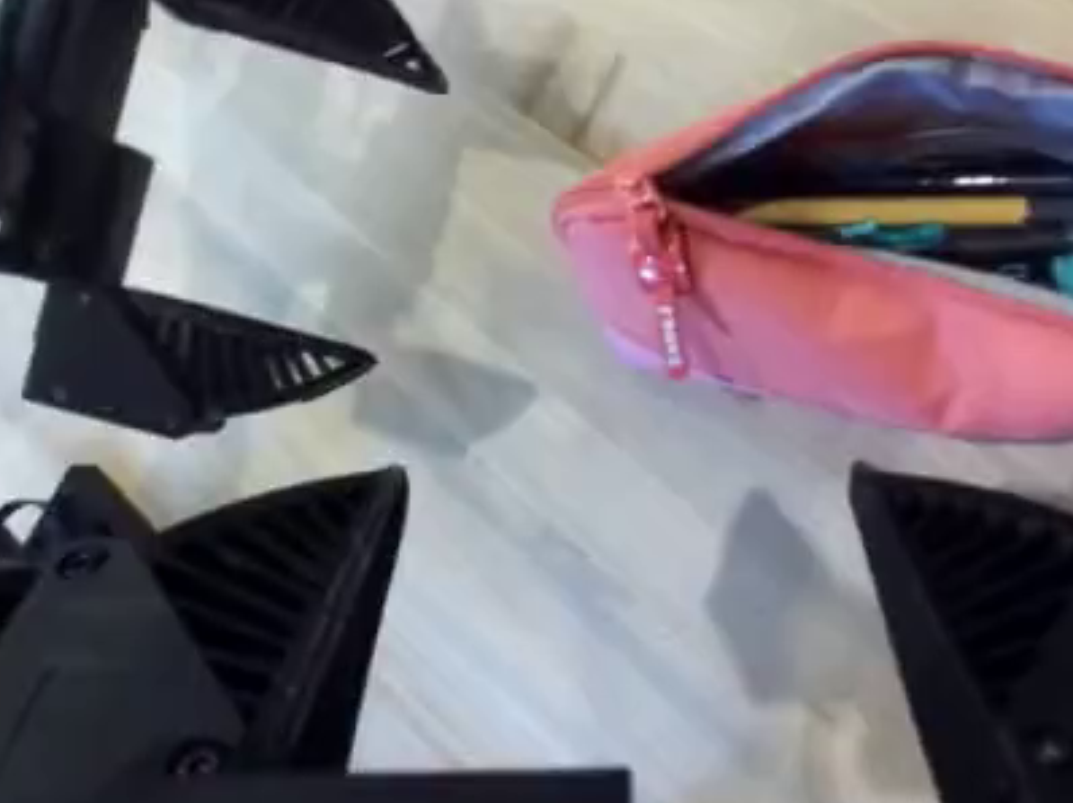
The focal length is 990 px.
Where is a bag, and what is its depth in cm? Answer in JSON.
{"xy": [926, 338], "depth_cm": 30.1}
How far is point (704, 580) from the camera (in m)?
0.399
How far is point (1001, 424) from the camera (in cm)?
30.8
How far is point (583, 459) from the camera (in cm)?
42.4
